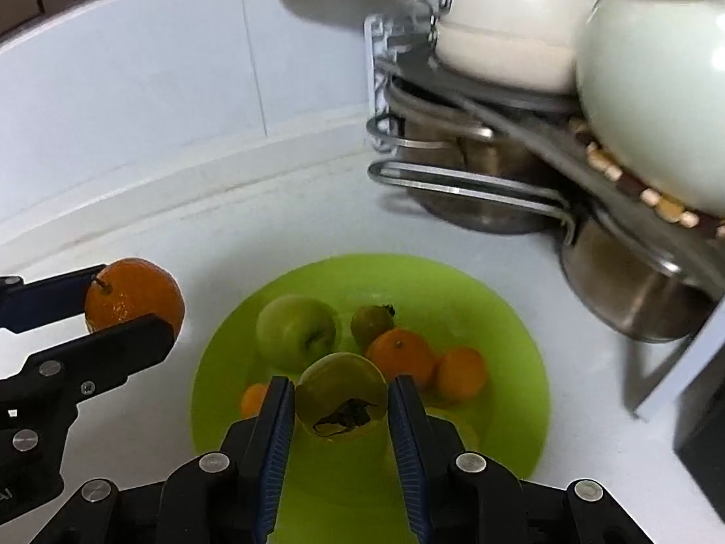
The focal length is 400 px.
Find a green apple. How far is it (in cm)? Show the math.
Pixel: (296, 329)
Opposite edges: (260, 353), (330, 308)
Size in pixels = sqrt((330 - 260)^2 + (353 - 308)^2) = 83 px
Actual size: about 5.1 cm
Distance = focal length * actual size / size in pixels = 400 * 5.1 / 83 = 24.6 cm
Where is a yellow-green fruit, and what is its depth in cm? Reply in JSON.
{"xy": [340, 396], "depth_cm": 12.0}
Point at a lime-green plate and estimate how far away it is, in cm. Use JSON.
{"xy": [340, 514], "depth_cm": 18.5}
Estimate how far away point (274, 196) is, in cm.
42.3
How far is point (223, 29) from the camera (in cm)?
33.2
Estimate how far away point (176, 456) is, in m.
0.224
